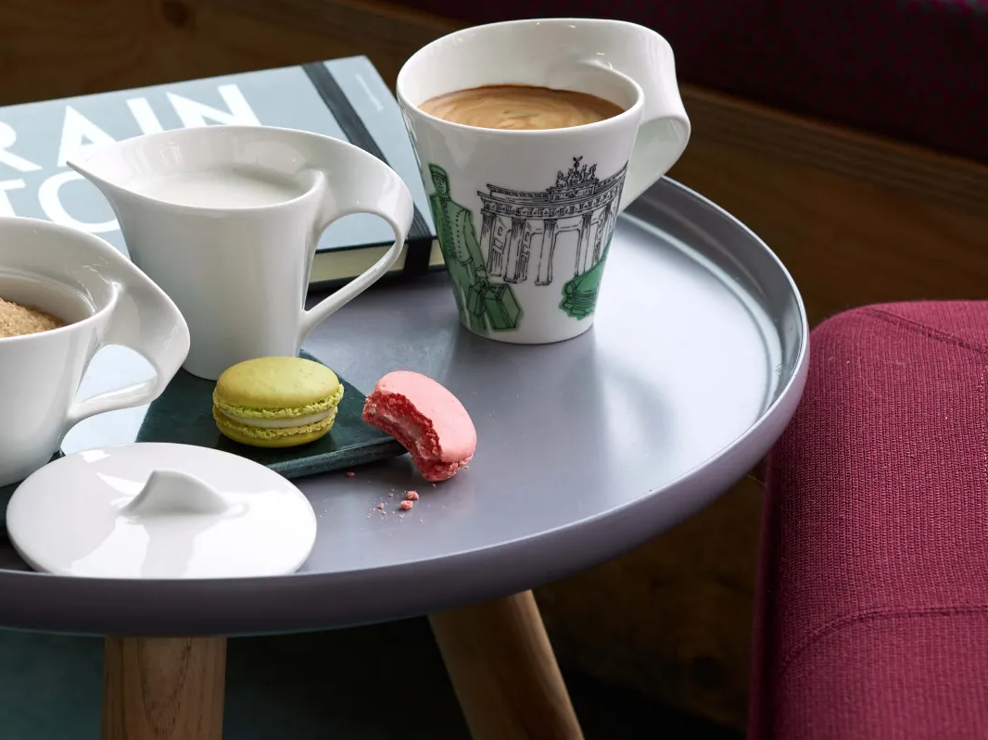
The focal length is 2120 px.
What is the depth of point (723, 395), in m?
0.748
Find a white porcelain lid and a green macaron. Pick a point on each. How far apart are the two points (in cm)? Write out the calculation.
White porcelain lid: pixel (159, 515), depth ~ 64.4 cm
Green macaron: pixel (276, 402), depth ~ 68.9 cm
Difference in the image plane ~ 4.9 cm
Depth difference = 68.9 - 64.4 = 4.5 cm
Straight-line distance = sqrt(difference in the image plane**2 + depth difference**2) = sqrt(4.9**2 + 4.5**2) = 6.7 cm
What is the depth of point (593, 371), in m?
0.768
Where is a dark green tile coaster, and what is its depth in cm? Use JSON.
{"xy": [154, 429], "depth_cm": 71.9}
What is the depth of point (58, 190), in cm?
83.9
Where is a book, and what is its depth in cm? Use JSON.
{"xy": [102, 119], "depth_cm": 88.8}
